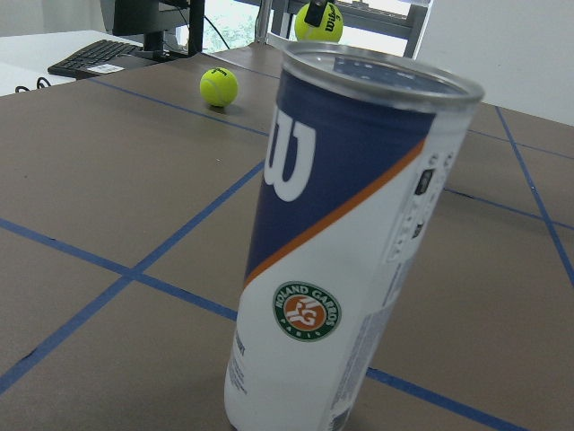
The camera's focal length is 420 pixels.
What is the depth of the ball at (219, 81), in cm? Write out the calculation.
Real span: about 6.5 cm
Edges: (219, 67), (219, 106)
Span in the image = 106 - 67 = 39 px
Depth = focal length * real span / span in the image = 420 * 6.5 / 39 = 70.0 cm
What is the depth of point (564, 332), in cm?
38.1
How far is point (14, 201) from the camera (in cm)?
39.7
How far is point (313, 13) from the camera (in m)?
0.568
